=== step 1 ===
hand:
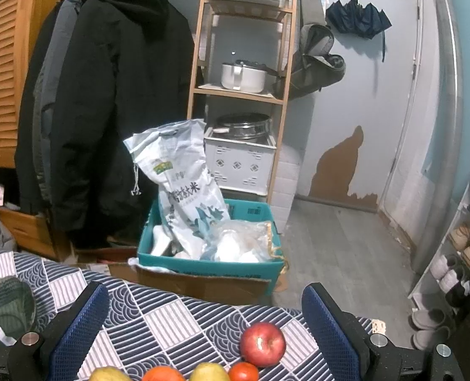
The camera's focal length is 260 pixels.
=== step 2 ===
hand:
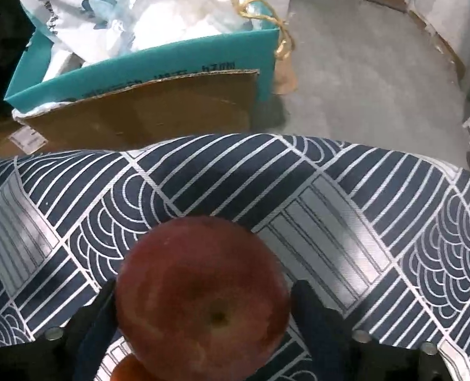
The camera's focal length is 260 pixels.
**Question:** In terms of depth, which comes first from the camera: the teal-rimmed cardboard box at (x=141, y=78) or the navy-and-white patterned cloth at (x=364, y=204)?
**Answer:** navy-and-white patterned cloth

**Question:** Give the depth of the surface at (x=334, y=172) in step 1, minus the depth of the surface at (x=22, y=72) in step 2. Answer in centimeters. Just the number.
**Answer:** 141.1

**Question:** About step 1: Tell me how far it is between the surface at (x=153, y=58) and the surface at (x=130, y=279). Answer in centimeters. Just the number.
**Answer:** 69.8

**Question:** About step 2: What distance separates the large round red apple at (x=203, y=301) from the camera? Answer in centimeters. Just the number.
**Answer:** 7.4

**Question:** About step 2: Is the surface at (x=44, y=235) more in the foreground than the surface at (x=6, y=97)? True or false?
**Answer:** true

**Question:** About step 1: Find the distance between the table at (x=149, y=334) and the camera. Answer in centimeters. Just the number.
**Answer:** 35.9

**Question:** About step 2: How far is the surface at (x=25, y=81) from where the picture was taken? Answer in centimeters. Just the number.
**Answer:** 25.5

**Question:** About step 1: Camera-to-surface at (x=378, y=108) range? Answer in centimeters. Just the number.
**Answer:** 144.2

